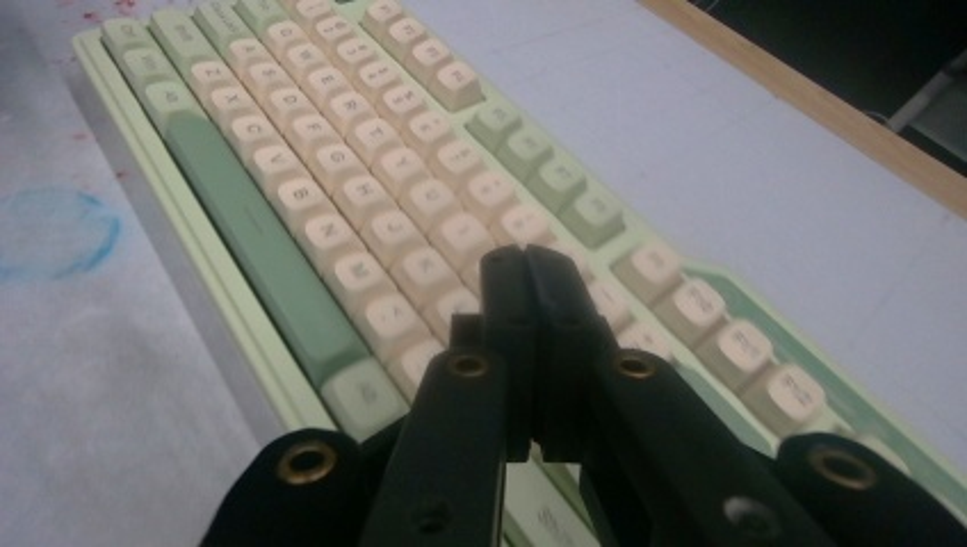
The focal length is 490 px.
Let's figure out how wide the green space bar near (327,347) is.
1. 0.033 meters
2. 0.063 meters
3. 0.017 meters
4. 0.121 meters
3.
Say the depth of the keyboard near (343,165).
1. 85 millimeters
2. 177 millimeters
2.
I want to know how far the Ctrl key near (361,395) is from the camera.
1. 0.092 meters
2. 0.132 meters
2.
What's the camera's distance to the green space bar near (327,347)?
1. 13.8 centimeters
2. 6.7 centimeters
1.
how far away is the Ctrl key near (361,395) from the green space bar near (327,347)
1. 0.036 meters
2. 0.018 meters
2.
